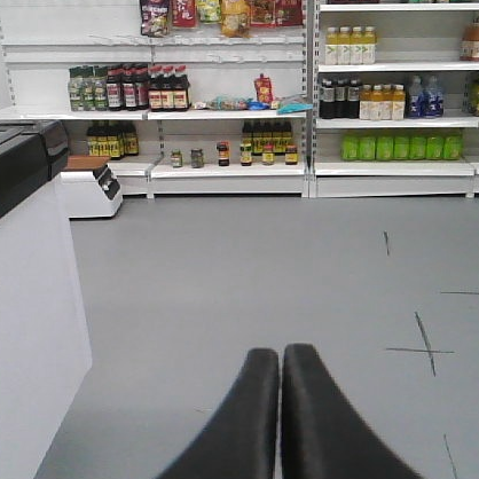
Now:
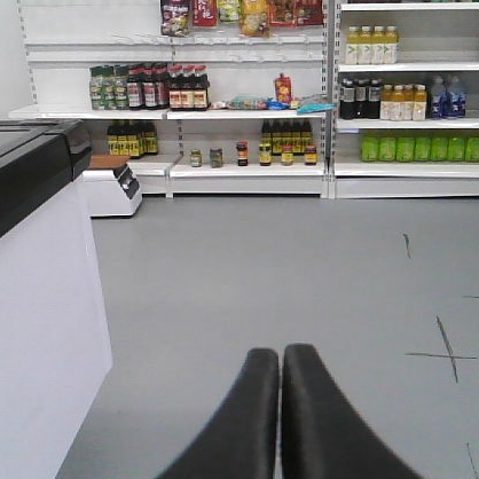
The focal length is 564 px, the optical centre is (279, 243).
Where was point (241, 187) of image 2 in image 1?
[222, 187]
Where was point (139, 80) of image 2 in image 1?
[118, 81]
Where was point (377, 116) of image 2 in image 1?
[357, 116]
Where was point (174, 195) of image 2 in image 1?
[155, 196]
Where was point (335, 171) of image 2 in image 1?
[315, 170]
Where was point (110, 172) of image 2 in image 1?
[90, 173]
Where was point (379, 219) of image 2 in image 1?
[360, 217]
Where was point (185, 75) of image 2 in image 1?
[165, 75]
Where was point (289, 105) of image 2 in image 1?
[269, 106]
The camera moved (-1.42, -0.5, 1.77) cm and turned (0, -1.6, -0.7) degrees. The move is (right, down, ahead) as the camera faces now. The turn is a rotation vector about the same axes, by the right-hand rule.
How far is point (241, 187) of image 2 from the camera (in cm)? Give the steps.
Same point in image 1: (222, 187)
Lens distortion: small
Without the rotation = (222, 187) rotated by (0, 1.6, 0.7) degrees = (239, 187)
Parallax in x = 239 − 241 = -2 px, too small to triangulate
Depth by eye ≈ 323.1 cm
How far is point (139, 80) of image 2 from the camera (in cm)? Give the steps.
Same point in image 1: (118, 81)
Lens distortion: small
Without the rotation = (118, 81) rotated by (0, 1.6, 0.7) degrees = (137, 80)
Parallax in x = 137 − 139 = -2 px, too small to triangulate
Depth by eye ≈ 321.0 cm
